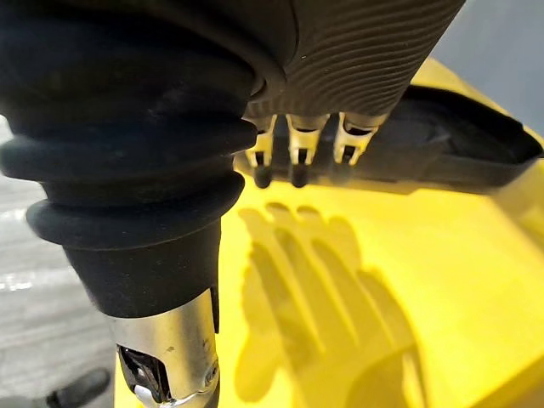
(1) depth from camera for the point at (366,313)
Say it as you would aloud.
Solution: Seventeen centimetres
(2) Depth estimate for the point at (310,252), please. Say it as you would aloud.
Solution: Nineteen centimetres
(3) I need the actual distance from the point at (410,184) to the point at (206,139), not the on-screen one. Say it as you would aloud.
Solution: Twenty-six centimetres
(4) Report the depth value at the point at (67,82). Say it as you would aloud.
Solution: Four centimetres
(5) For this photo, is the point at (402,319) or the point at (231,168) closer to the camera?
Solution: The point at (231,168)
